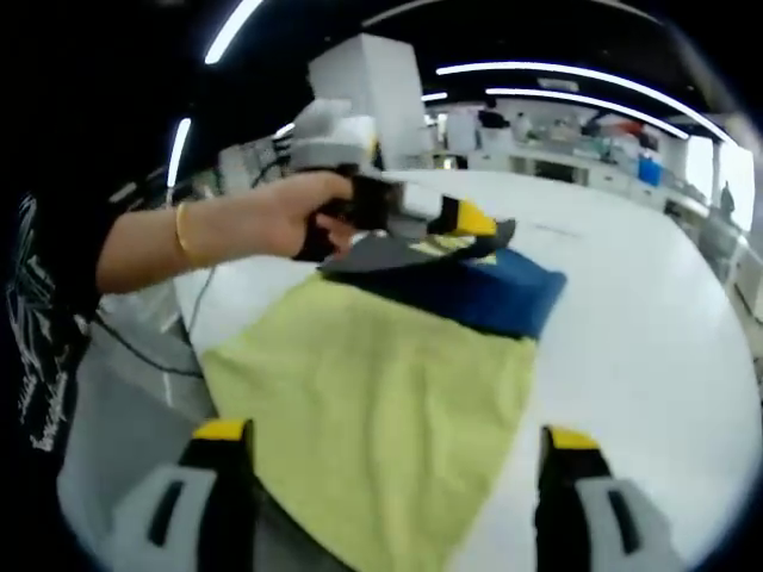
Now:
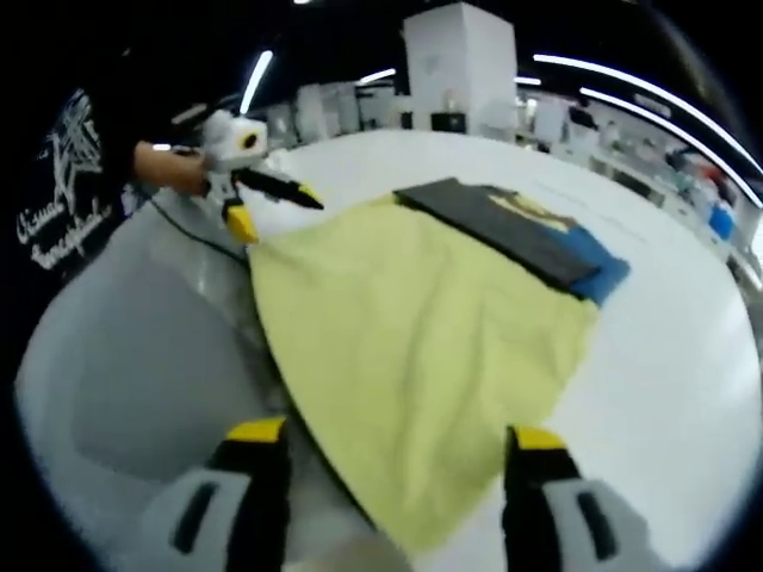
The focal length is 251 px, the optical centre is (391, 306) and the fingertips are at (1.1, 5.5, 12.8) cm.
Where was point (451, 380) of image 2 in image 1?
[407, 460]
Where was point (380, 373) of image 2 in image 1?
[345, 466]
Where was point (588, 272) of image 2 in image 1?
[522, 305]
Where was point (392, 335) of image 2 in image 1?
[345, 423]
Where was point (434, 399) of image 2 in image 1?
[397, 479]
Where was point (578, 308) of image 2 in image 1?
[517, 348]
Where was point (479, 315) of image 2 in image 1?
[421, 385]
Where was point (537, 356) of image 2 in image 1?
[482, 415]
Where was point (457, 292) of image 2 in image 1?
[395, 370]
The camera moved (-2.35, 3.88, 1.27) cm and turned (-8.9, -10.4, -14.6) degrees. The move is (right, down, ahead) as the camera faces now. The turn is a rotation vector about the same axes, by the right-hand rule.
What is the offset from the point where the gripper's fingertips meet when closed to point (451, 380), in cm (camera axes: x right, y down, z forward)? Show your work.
Same point in image 1: (407, 460)
Lens distortion: too large to triangulate
Estimated depth ≈ 15.3 cm
Right of the camera ≈ 3.8 cm
Down from the camera ≈ 4.8 cm
Offset = (right, down, depth) − fingertips = (3.8, 4.8, 15.3) − (1.1, 5.5, 12.8) = (2.7, -0.7, 2.5) cm
Between the fingers? no
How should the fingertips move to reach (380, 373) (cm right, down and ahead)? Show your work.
Same point in image 1: (345, 466)
Lens distortion: too large to triangulate
Estimated depth ≈ 16.5 cm
Right of the camera = (x − centre x) × depth / focal length = (380 − 391) × 16.5 / 251 = -0.7 cm
Down from the camera = (y − centre y) × depth / focal length = (373 − 306) × 16.5 / 251 = 4.4 cm
Offset = (right, down, depth) − fingertips = (-0.7, 4.4, 16.5) − (1.1, 5.5, 12.8) = (-1.8, -1.1, 3.7) cm
Between the fingers? no
